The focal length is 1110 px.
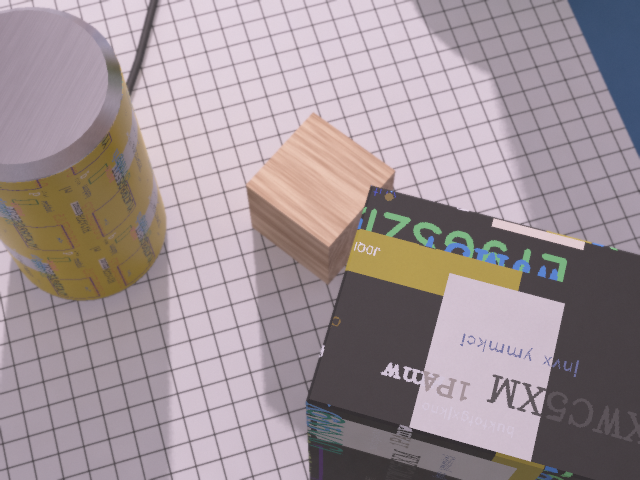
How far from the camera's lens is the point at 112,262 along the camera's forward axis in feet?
1.420

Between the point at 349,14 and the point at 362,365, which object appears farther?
the point at 349,14

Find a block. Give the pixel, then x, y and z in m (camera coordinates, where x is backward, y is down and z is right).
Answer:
(315, 195), at (-0.436, -0.017, -0.002)

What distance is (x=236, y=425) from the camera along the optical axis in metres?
0.443

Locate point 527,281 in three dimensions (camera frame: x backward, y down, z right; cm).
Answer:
(-30.0, 1.1, 5.6)

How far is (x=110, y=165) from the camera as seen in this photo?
376 mm

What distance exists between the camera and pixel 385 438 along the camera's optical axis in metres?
0.300

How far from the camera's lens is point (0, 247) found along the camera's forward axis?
473mm

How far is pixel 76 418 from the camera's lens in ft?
1.458

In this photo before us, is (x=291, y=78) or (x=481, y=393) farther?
(x=291, y=78)

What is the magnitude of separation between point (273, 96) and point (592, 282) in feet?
0.771

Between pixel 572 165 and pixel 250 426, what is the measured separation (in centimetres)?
18.0

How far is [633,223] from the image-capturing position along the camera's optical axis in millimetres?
477

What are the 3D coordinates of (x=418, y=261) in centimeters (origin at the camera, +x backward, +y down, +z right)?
(-30.2, 0.6, 2.7)

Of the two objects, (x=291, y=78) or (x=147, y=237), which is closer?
(x=147, y=237)

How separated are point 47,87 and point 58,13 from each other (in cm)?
2.9

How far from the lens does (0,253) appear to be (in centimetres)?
47.2

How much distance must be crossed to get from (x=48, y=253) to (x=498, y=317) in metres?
0.188
